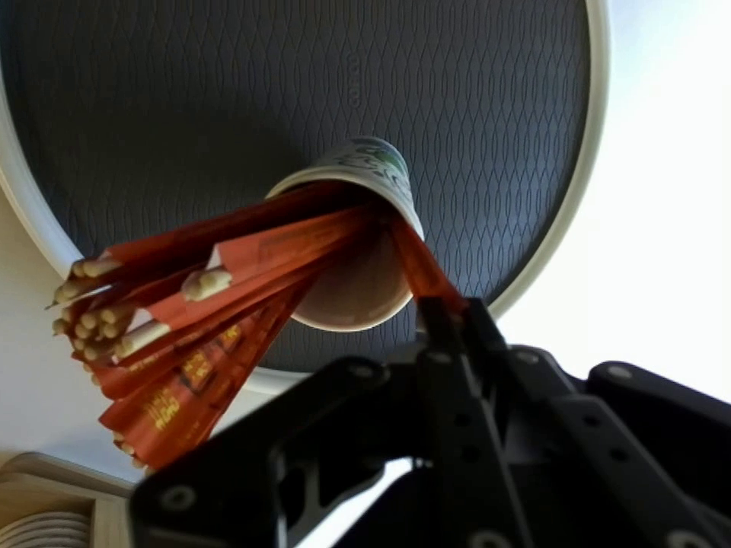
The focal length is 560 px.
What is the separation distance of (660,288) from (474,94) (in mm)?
304

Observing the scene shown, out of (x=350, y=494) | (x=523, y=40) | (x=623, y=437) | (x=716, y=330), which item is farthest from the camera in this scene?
(x=716, y=330)

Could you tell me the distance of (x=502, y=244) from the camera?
17.82 inches

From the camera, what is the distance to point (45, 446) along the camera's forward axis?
1.199 ft

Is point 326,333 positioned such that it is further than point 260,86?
Yes

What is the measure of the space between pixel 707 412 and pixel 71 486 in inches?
14.56

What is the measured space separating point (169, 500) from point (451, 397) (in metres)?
0.05

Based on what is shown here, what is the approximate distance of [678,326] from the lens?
59.7cm

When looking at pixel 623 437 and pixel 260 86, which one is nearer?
pixel 623 437

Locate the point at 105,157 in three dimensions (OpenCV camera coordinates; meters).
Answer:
(-0.157, -0.070, 0.332)

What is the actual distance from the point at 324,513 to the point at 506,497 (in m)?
0.05

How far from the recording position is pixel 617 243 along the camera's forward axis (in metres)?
0.54

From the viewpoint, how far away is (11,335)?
1.131 feet

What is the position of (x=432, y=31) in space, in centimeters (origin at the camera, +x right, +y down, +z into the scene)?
(4.8, -17.3, 40.2)

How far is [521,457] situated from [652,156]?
1.663 feet

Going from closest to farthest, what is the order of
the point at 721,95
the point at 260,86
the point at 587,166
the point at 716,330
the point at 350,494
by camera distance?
the point at 350,494 → the point at 260,86 → the point at 587,166 → the point at 721,95 → the point at 716,330

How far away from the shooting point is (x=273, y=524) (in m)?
0.09

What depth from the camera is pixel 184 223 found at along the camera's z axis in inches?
14.05

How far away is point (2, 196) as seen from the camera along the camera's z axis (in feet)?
1.08

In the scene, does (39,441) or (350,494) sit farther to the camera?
(39,441)

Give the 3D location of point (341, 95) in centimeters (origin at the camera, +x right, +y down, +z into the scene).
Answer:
(-1.7, -12.2, 38.3)

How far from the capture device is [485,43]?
0.42m

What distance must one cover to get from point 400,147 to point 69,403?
0.944 ft
